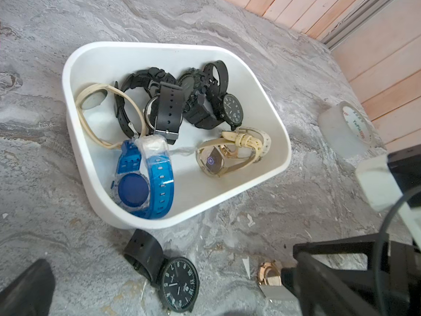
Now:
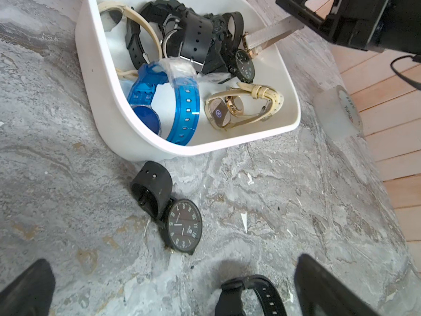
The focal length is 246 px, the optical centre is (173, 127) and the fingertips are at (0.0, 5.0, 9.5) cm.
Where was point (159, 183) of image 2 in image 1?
[146, 251]
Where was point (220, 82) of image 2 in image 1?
[209, 128]
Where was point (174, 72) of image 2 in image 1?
[147, 152]
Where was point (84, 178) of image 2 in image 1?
[81, 251]
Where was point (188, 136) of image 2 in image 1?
[167, 207]
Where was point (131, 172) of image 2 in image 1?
[126, 237]
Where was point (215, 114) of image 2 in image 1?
[207, 162]
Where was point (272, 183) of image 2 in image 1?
[275, 220]
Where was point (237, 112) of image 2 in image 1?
[231, 154]
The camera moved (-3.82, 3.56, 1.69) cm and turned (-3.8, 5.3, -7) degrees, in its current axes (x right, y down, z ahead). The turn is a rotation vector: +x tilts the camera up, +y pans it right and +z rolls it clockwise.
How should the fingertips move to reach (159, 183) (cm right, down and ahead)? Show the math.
Match in image 1: (146, 251)
Lens distortion: small
Without the rotation = (146, 251) rotated by (3.8, -5.3, 7) degrees = (110, 228)
Parallax in x = 110 - 159 = -49 px
Pixels from centre = 110 - 173 = -63 px
Depth = (focal length * move right - pixels from centre * move ahead) / parallax = (246 * (-3.82) - (-63) * 1.69) / (-49) = (-939.72 - (-106.47)) / (-49) = -833.25 / (-49) = 17.0 cm
Right of the camera ~ -1.0 cm
Down from the camera ~ 3.6 cm
Offset = (right, down, depth) - fingertips = (-1.0, 3.6, 17.0) - (0.0, 5.0, 9.5) = (-1.0, -1.4, 7.5) cm
Would closing now pinch that exact spot? no
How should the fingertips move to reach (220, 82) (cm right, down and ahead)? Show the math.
Match in image 1: (209, 128)
Lens distortion: small, but non-square pixels can throw off triangulation
Depth ~ 30.7 cm
Right of the camera ~ 5.8 cm
Down from the camera ~ -5.2 cm
Offset = (right, down, depth) - fingertips = (5.8, -5.2, 30.7) - (0.0, 5.0, 9.5) = (5.8, -10.2, 21.2) cm
Would closing now pinch that exact spot? no
